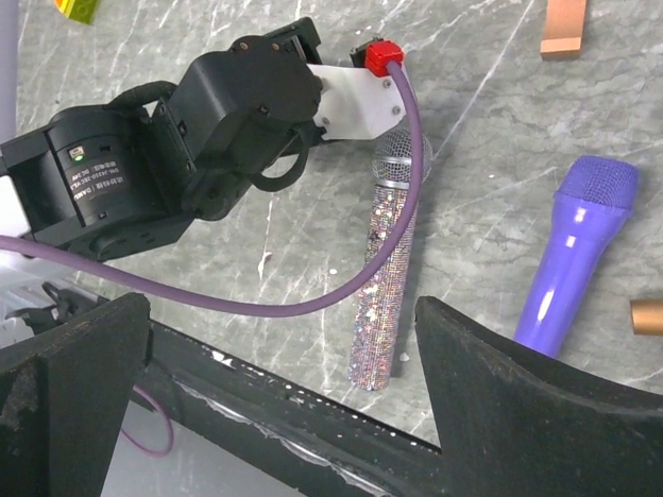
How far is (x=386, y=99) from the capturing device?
1.045 feet

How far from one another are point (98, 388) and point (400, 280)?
12.92 inches

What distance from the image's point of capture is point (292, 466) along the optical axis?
1.679ft

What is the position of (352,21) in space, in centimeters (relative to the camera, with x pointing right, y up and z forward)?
(1.9, 21.2, 42.9)

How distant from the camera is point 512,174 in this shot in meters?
0.384

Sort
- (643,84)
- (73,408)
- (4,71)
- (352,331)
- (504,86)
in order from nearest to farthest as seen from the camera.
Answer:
(73,408) → (643,84) → (504,86) → (352,331) → (4,71)

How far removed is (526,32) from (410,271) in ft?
0.706

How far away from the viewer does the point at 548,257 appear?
35.2 cm

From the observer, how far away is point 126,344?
12.8 cm

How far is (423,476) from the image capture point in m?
0.446

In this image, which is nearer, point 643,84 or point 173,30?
point 643,84

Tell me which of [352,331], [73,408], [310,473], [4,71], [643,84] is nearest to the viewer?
[73,408]

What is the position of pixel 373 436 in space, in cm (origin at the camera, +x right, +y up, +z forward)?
(4.1, -18.9, 46.7)

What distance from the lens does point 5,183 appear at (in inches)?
8.93

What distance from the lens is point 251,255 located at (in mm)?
511

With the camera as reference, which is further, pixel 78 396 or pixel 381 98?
pixel 381 98

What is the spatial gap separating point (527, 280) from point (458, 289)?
56mm

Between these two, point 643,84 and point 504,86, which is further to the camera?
point 504,86

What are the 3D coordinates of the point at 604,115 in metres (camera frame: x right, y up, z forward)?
(0.200, 0.099, 0.353)

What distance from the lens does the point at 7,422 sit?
0.074 meters

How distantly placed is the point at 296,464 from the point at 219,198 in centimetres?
35.2

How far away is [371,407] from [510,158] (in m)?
0.267

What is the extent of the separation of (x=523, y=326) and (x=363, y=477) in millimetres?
233
